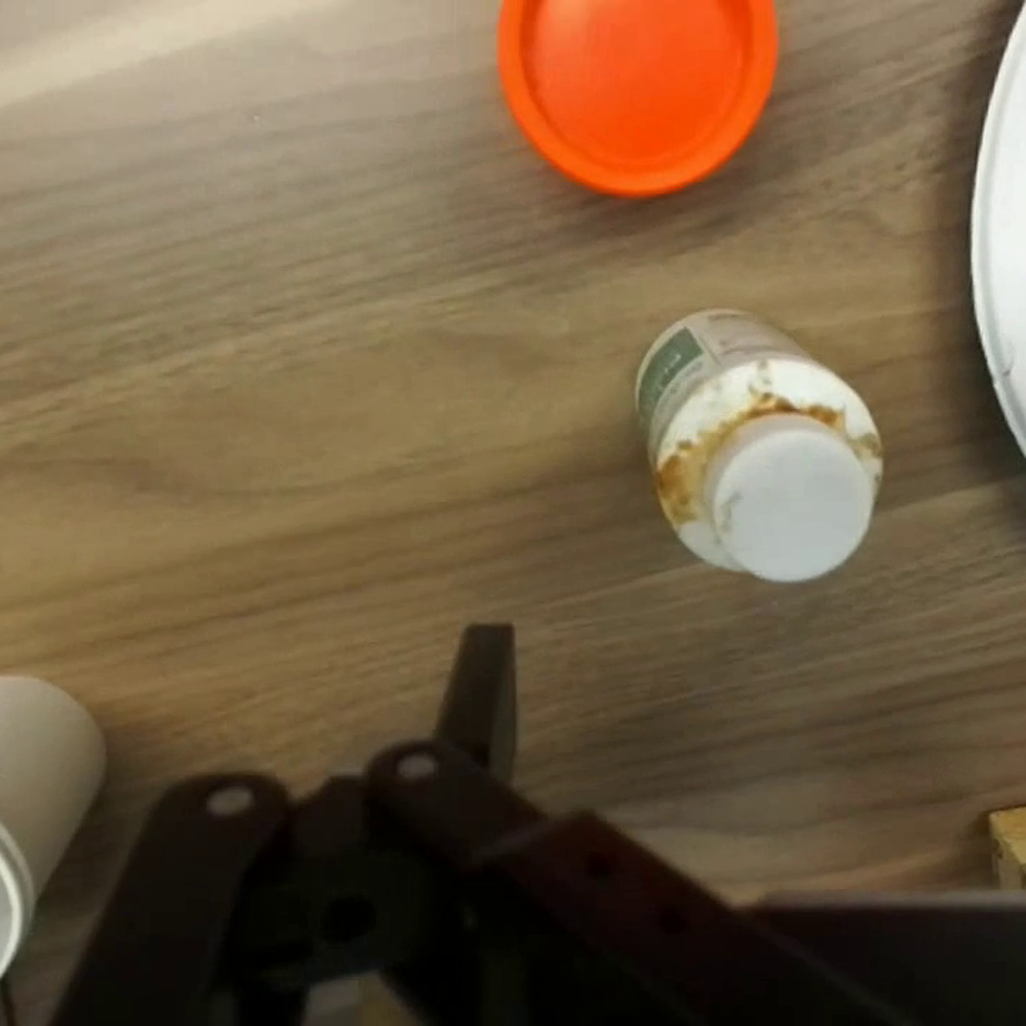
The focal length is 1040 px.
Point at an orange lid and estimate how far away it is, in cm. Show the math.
Pixel: (636, 76)
Opposite edges: (506, 98), (767, 98)
Size in pixels = 767 − 506 = 261 px
Physical size ≈ 4.7 cm
Depth = focal length × physical size / size in pixels = 1040 × 4.7 / 261 = 18.7 cm
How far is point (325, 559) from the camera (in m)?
0.275
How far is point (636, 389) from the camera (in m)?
0.263
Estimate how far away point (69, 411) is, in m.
0.262
